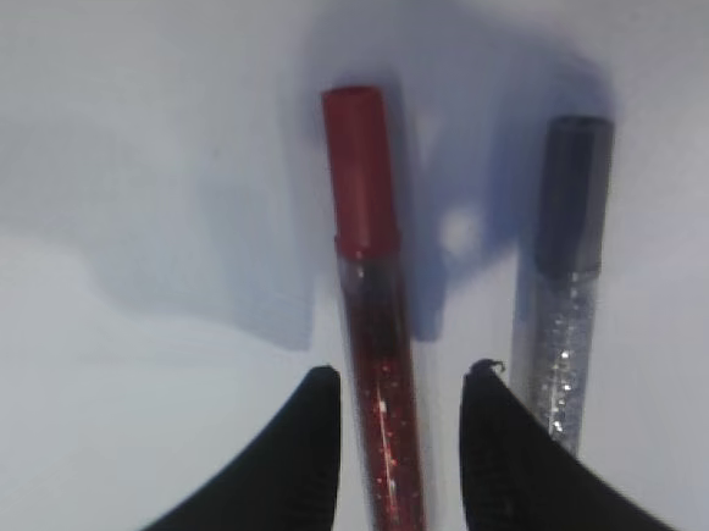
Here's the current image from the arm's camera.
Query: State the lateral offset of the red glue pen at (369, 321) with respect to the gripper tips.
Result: 0.3 inches to the left to line up with the red glue pen at (369, 321).
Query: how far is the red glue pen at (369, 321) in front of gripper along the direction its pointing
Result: The red glue pen at (369, 321): 0.5 inches.
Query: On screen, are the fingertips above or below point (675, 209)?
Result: The fingertips appear below point (675, 209) in the image.
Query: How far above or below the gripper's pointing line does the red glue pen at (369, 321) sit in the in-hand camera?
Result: About 0.5 inches up.
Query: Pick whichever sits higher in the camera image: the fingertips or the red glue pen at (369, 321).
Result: The red glue pen at (369, 321) is higher in the camera image.
